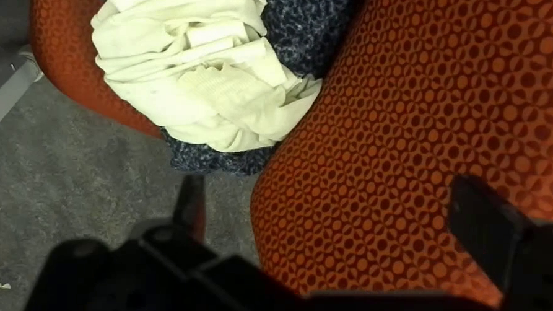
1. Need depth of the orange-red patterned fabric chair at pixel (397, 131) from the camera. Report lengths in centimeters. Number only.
49.4
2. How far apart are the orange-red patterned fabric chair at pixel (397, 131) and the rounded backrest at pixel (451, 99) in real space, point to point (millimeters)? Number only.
74
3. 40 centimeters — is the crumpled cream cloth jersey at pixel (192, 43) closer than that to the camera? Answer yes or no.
No.
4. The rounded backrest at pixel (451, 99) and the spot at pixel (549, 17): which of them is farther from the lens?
rounded backrest at pixel (451, 99)
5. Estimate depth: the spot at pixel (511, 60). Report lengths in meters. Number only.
0.379
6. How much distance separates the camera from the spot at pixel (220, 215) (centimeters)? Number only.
159.9
